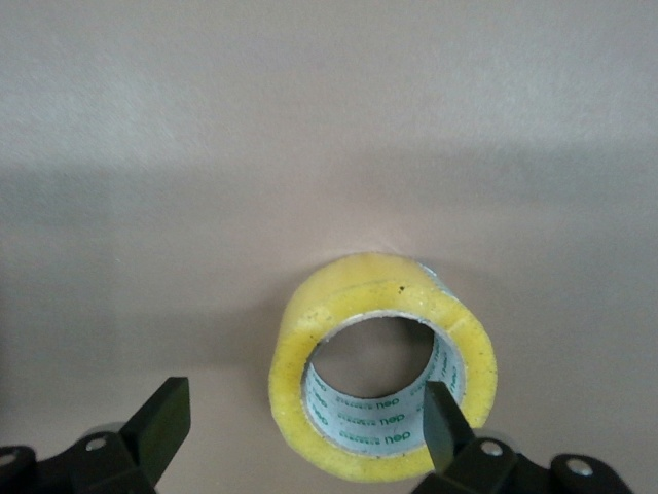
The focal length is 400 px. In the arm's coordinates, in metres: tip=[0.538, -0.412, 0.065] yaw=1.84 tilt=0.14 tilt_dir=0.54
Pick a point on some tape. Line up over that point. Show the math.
Tape: pixel (308, 351)
Going straight down, the gripper lands at: (308, 377)
Error right in the picture ≈ 0.001 m
Error up in the picture ≈ 0.014 m
Picture right, in the arm's axes = (cos(yaw), sin(yaw)) = (cos(1.84), sin(1.84)) = (-0.266, 0.964)
Picture up, in the arm's axes = (-sin(yaw), cos(yaw)) = (-0.964, -0.266)
Move = error right × picture right + error up × picture up = 0.001 × (-0.266, 0.964) + 0.014 × (-0.964, -0.266) = (-0.014, -0.003) m
Target = tip + move = (0.538, -0.412) + (-0.014, -0.003) = (0.524, -0.415) m
Length of the move = √((-0.014)² + (-0.003)²) = 0.014 m
Already lined up (within 0.02 m)? 0.014 < 0.02, so yes
